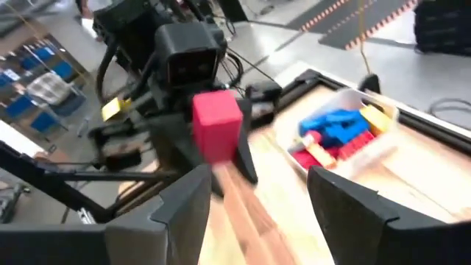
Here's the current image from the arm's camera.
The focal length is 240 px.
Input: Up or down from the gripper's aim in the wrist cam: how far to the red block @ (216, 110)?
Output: 1.0 centimeters up
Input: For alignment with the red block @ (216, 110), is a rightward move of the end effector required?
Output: Nope
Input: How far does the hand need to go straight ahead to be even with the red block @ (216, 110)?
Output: About 7.3 centimeters
